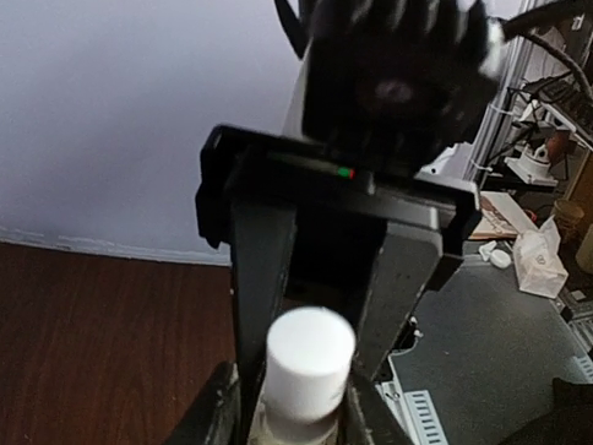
The displacement from the fingertips to the white cap at <311, 341> in the end-effector frame is 0.1in to the right, 1.2in up and 0.6in back.
